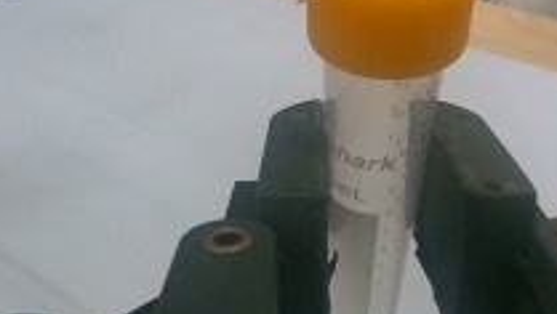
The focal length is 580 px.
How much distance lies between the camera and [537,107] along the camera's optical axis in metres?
0.303

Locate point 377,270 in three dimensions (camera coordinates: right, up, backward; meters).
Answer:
(0.016, -0.019, -0.094)

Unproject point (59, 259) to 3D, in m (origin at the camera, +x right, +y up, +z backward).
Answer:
(-0.091, -0.043, -0.253)

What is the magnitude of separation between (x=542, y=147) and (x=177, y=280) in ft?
0.841

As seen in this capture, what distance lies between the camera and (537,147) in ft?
0.914

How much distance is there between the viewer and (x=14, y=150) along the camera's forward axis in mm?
309

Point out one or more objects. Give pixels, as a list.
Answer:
- clear centrifuge tube (379,168)

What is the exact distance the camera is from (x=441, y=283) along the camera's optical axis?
85 millimetres

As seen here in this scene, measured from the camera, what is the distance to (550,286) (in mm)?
66

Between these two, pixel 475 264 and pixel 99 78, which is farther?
pixel 99 78

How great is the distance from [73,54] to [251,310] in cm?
34.7

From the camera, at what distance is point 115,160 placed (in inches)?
11.71

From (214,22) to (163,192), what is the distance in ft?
0.522

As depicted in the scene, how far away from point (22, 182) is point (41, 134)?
1.43 inches

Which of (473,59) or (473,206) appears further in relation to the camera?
(473,59)

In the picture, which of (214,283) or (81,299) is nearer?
(214,283)

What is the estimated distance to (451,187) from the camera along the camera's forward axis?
79 mm

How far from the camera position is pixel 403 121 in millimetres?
72
